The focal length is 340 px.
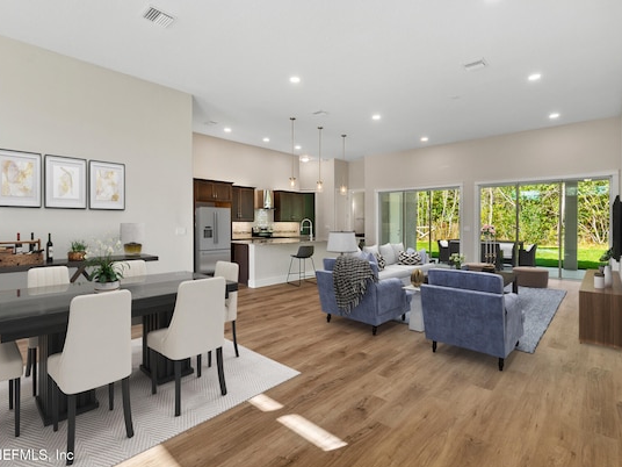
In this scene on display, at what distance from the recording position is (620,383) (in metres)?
2.74

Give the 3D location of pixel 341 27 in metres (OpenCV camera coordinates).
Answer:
(0.32, -2.14, 3.47)

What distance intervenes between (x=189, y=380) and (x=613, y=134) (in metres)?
8.19

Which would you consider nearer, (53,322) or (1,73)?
(53,322)

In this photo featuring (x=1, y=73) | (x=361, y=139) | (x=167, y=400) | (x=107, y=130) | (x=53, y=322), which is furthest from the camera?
(x=361, y=139)

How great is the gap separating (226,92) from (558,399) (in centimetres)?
543

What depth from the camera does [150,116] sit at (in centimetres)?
500

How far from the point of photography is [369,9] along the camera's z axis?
10.4 feet

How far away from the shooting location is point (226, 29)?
3.55m

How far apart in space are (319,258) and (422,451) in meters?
6.56

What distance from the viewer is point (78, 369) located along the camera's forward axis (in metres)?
1.93

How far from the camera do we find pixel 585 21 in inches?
130

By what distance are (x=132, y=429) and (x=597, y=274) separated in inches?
191

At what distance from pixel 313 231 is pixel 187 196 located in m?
5.48

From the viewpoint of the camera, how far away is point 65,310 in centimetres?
203

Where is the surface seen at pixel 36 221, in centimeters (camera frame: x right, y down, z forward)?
(-335, -15, 417)

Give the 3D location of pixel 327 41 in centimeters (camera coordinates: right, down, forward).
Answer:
(19, -215, 374)

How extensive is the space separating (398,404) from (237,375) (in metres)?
1.37

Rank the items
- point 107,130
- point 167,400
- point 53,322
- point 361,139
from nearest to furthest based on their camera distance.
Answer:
1. point 53,322
2. point 167,400
3. point 107,130
4. point 361,139

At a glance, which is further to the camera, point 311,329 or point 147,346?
point 311,329

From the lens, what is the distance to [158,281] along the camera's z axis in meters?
3.01

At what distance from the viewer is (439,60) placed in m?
4.16

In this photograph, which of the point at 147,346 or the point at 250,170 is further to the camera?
the point at 250,170
